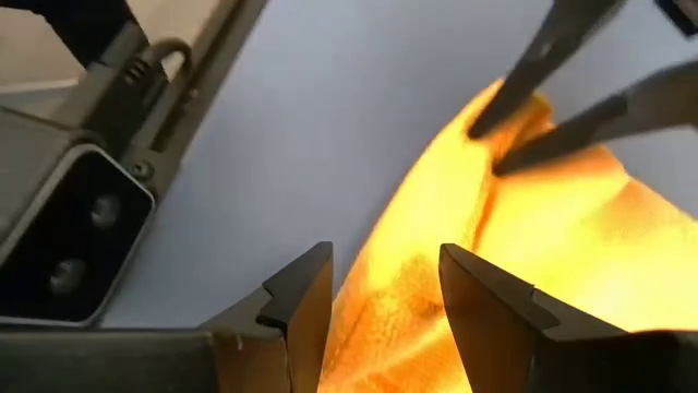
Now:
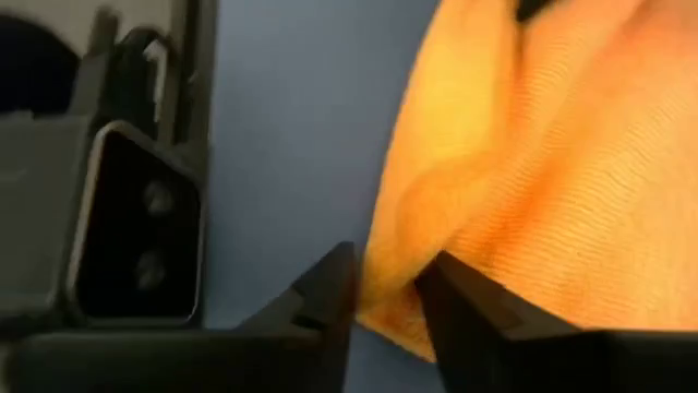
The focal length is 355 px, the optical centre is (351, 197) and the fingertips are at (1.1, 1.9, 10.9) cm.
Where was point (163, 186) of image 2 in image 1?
[115, 198]
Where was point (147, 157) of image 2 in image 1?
[114, 172]
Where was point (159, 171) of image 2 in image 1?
[118, 184]
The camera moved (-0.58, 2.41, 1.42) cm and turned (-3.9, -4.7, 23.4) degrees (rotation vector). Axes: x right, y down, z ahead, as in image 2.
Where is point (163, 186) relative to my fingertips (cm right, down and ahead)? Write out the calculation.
Match in image 1: (115, 198)
Lens distortion: small
With the camera's turn undone = (115, 198) rotated by (3.9, 4.7, -23.4) degrees = (169, 258)
Shift in y = 258 - 186 = 72 px
Pixels from centre = 258 - 197 = 61 px
Depth = (focal length * move down - pixels from centre * move ahead) / shift = (355 * 2.41 - 61 * 1.42) / 72 = (855.55 - 86.62) / 72 = 768.93 / 72 = 10.7 cm
Right of the camera = (x - centre x) * depth / focal length = (163 - 351) * 10.7 / 355 = -5.7 cm
Down from the camera = (y - centre y) * depth / focal length = (186 - 197) * 10.7 / 355 = -0.3 cm
From the fingertips = (right, down, depth) - fingertips = (-5.7, -0.3, 10.7) - (1.1, 1.9, 10.9) = (-6.8, -2.2, -0.2) cm
Between the fingers? no
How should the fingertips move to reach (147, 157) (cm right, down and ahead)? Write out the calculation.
Match in image 1: (114, 172)
Lens distortion: small
With the camera's turn undone = (114, 172) rotated by (3.9, 4.7, -23.4) degrees = (158, 236)
Shift in y = 236 - 157 = 79 px
Pixels from centre = 236 - 197 = 39 px
Depth = (focal length * move down - pixels from centre * move ahead) / shift = (355 * 2.41 - 39 * 1.42) / 79 = (855.55 - 55.38) / 79 = 800.17 / 79 = 10.1 cm
Right of the camera = (x - centre x) * depth / focal length = (147 - 351) * 10.1 / 355 = -5.8 cm
Down from the camera = (y - centre y) * depth / focal length = (157 - 197) * 10.1 / 355 = -1.1 cm
From the fingertips = (right, down, depth) - fingertips = (-5.8, -1.1, 10.1) - (1.1, 1.9, 10.9) = (-6.9, -3.0, -0.8) cm
Between the fingers? no
